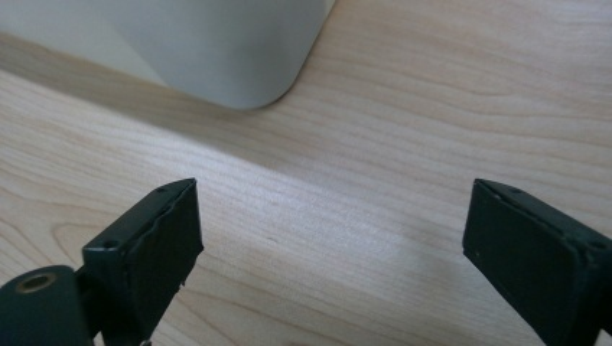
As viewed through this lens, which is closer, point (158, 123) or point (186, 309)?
point (186, 309)

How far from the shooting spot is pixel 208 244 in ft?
0.431

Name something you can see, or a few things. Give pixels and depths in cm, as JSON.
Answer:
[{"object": "box", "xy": [217, 49], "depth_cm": 10.3}]

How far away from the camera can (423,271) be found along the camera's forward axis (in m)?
0.119

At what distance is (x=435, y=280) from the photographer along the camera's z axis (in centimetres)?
11.7

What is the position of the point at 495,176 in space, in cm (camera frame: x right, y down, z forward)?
(7.8, 0.2, 12.8)

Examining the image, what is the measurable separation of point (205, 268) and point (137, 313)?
0.223 ft

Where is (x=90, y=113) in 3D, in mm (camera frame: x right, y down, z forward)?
(-112, -31, 162)

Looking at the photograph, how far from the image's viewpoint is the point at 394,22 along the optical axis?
161 mm

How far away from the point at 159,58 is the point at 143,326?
98mm

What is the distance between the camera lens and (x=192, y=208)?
0.086m

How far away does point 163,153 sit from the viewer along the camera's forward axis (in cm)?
14.9

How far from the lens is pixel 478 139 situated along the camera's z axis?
0.134 metres

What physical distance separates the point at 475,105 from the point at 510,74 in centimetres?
2.4

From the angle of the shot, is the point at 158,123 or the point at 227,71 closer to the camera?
the point at 227,71

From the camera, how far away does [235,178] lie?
5.53 inches

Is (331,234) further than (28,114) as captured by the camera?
No

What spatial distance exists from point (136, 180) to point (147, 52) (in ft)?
0.194
